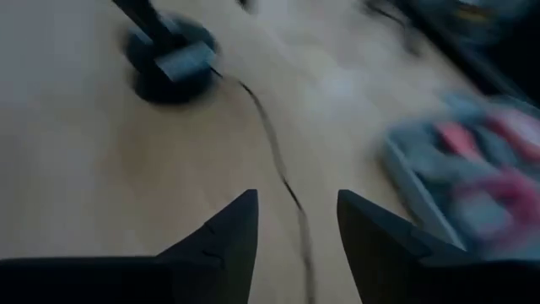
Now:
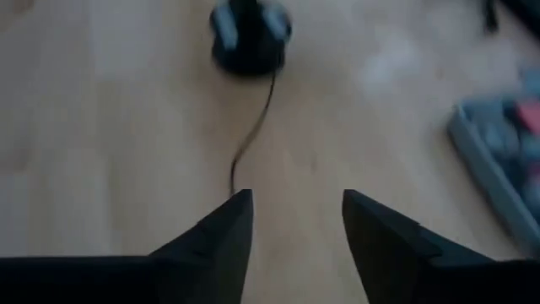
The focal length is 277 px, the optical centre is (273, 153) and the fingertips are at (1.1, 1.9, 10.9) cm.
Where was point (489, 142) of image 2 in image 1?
[417, 166]
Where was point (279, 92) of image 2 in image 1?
[208, 119]
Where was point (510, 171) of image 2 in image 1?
[438, 196]
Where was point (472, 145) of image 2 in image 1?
[401, 170]
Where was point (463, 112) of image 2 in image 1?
[392, 137]
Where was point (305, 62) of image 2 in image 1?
[236, 88]
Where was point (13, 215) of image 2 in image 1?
out of view
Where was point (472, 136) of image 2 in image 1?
[400, 160]
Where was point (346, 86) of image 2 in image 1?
[278, 114]
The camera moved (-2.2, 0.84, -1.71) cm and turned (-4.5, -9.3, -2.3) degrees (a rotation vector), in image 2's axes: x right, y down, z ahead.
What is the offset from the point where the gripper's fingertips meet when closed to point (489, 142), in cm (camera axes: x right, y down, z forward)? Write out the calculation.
Match in image 1: (417, 166)
Lens distortion: small, but the parallax is too slight for a reliable depth
Depth by eye ≈ 21.9 cm
Right of the camera ≈ 17.4 cm
Down from the camera ≈ -0.9 cm
From the fingertips = (right, down, depth) - fingertips = (17.4, -0.9, 21.9) - (1.1, 1.9, 10.9) = (16.3, -2.8, 11.0) cm
Between the fingers? no
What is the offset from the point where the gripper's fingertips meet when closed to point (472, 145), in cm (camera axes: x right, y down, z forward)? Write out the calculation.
Match in image 1: (401, 170)
Lens distortion: small, but the parallax is too slight for a reliable depth
Depth by eye ≈ 21.5 cm
Right of the camera ≈ 15.7 cm
Down from the camera ≈ -0.6 cm
From the fingertips = (right, down, depth) - fingertips = (15.7, -0.6, 21.5) - (1.1, 1.9, 10.9) = (14.6, -2.5, 10.6) cm
Between the fingers? no
